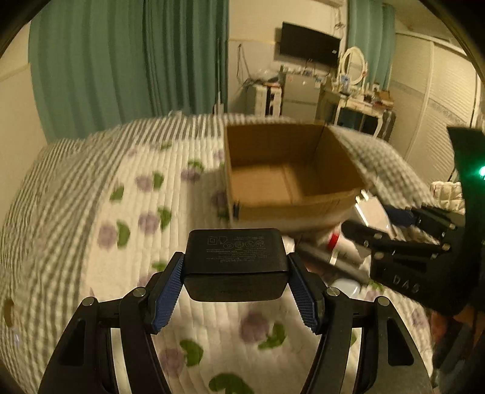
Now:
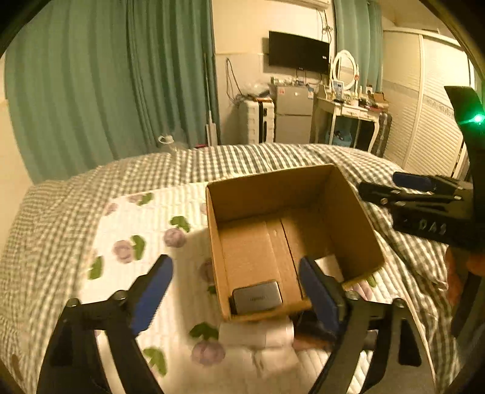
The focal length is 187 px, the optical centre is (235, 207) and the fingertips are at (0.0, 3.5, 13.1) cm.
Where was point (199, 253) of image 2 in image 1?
[211, 187]
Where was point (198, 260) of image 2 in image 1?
[210, 191]
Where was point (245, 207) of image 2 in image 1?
[253, 152]
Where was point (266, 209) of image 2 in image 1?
[270, 156]
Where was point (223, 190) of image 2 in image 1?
[237, 134]
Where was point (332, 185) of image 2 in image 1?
[323, 141]
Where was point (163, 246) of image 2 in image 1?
[180, 180]
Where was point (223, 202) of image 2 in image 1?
[237, 144]
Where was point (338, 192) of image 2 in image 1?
[328, 147]
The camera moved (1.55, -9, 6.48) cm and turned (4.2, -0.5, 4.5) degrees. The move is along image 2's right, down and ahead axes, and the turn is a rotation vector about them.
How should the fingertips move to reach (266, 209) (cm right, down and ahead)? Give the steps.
In image 1: (270, 156)
Lens distortion: small
Corrected for the turn = (270, 156) rotated by (-4.2, 0.5, -4.5) degrees = (268, 168)
Disparity in y = 168 - 209 = -41 px
Pixels from centre = 168 - 207 = -39 px
Depth = (focal length * move down - pixels from centre * move ahead) / disparity = (187 * (-9) - (-39) * 6.48) / (-41) = (-1683 - (-252.72)) / (-41) = -1430.28 / (-41) = 34.9 cm
Right of the camera = (x - centre x) * depth / focal length = (266 - 235) * 34.9 / 187 = 5.8 cm
Down from the camera = (y - centre y) * depth / focal length = (209 - 207) * 34.9 / 187 = 0.4 cm
Offset = (right, down, depth) - fingertips = (5.8, 0.4, 34.9) - (0.0, 3.5, 13.1) = (5.8, -3.1, 21.8) cm
Between the fingers? no
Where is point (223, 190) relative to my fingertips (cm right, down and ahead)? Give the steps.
In image 1: (237, 134)
Lens distortion: too large to triangulate
Depth: about 27.7 cm
Right of the camera = (x - centre x) * depth / focal length = (223 - 235) * 27.7 / 187 = -1.8 cm
Down from the camera = (y - centre y) * depth / focal length = (190 - 207) * 27.7 / 187 = -2.5 cm
Offset = (right, down, depth) - fingertips = (-1.8, -2.5, 27.7) - (0.0, 3.5, 13.1) = (-1.8, -6.0, 14.6) cm
Between the fingers? no
